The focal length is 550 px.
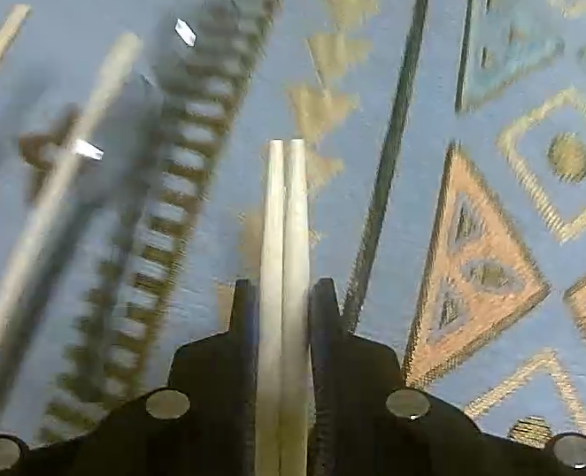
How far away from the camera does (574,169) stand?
178 mm

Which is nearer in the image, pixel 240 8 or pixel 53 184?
pixel 53 184

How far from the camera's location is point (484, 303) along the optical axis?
0.167 metres

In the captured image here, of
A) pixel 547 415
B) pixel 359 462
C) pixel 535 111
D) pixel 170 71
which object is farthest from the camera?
pixel 170 71

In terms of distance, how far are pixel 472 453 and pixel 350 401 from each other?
0.023 meters

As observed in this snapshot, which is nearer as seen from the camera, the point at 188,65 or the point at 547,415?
the point at 547,415

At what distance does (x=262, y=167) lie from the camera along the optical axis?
19.1cm

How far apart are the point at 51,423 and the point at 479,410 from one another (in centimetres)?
14.0

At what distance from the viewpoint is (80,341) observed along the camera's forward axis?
17.6cm

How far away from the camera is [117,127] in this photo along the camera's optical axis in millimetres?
203

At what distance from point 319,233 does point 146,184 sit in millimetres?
66

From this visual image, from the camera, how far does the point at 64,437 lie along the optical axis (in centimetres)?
16.5

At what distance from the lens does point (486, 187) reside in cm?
18.0

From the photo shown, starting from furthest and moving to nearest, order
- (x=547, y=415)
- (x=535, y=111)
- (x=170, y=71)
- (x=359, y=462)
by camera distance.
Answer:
(x=170, y=71)
(x=535, y=111)
(x=547, y=415)
(x=359, y=462)

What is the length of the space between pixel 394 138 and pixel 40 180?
0.137m

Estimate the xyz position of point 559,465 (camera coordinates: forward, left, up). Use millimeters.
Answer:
(68, -39, -34)

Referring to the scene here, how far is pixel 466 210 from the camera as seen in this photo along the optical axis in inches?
6.99

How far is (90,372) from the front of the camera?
172mm

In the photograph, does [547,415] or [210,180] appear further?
[210,180]

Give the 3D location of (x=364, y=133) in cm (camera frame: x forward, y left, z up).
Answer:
(19.1, -2.6, 3.7)

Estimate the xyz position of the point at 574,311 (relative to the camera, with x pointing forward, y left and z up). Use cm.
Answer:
(16.2, -9.3, -2.7)

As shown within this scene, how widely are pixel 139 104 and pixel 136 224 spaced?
5.1cm

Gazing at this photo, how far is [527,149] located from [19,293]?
193mm
